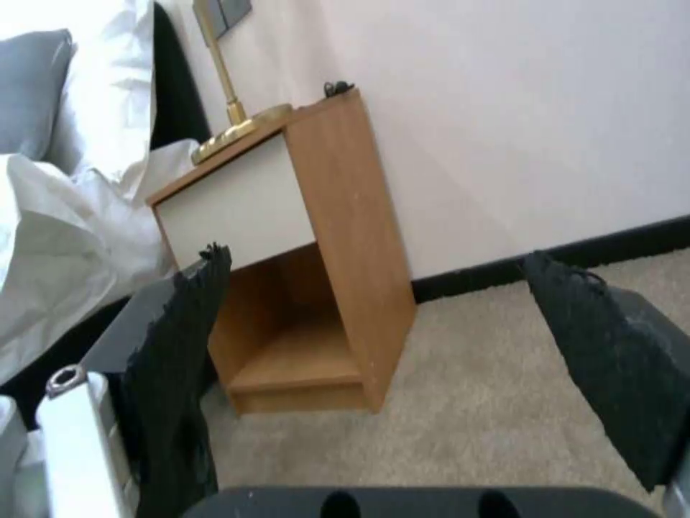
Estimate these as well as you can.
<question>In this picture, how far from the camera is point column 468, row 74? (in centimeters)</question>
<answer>72.4</answer>
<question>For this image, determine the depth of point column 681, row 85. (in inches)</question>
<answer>23.3</answer>
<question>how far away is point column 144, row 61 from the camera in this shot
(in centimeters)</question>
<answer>92.7</answer>
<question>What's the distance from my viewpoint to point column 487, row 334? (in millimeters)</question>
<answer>707</answer>
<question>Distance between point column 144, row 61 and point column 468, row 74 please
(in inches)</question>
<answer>32.5</answer>
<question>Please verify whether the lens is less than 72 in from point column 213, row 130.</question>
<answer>Yes.</answer>
